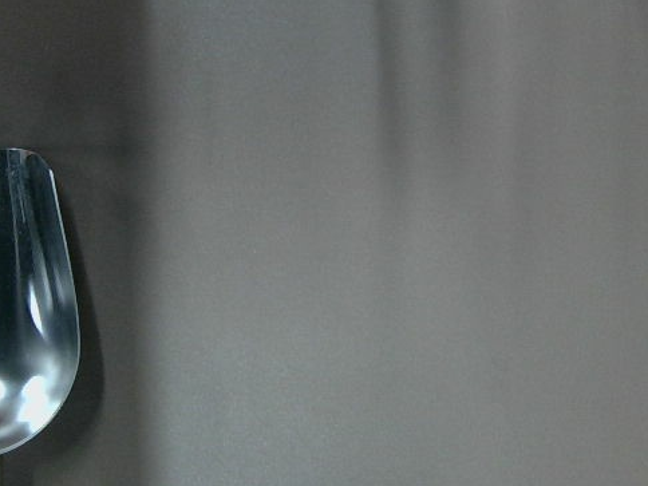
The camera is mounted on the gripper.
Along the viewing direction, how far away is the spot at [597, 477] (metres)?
The camera is 0.354 m from the spot at [597, 477].
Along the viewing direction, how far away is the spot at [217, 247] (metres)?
The camera is 0.323 m from the spot at [217, 247].
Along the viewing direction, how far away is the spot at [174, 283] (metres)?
The camera is 0.322 m from the spot at [174, 283].
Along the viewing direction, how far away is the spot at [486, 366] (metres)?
The camera is 0.342 m from the spot at [486, 366].
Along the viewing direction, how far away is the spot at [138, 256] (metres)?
The camera is 0.319 m from the spot at [138, 256].
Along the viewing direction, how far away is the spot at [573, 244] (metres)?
The camera is 0.342 m from the spot at [573, 244].
